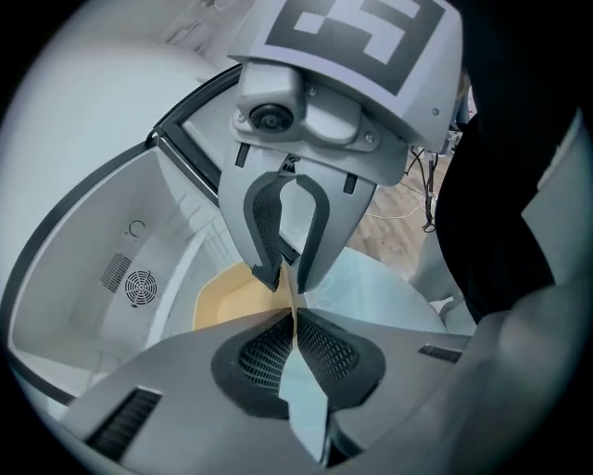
Of the point at 326,218 and the point at 273,216, the more distant from the viewpoint is the point at 273,216.
In the real scene, the point at 366,139 and the point at 326,218 are separated by 2 inches, point to point.
Given the point at 240,199 and the point at 222,225, the farther one from the lens is the point at 222,225.
Looking through the camera, the point at 206,231 is about 11 inches away.
From the viewpoint of this photo, the point at 308,176 is 4 inches away.
The scene depth at the point at 366,139 is 3 inches.
